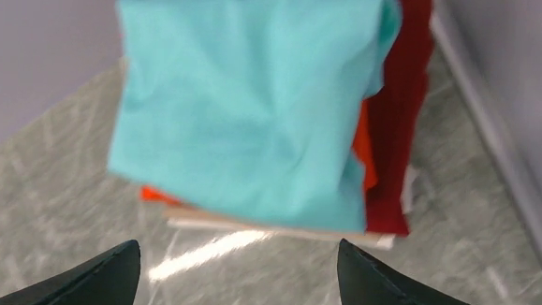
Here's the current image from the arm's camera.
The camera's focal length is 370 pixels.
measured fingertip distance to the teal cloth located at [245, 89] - 15.9 cm.
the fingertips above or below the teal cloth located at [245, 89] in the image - Below.
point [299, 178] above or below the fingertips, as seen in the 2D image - Above.
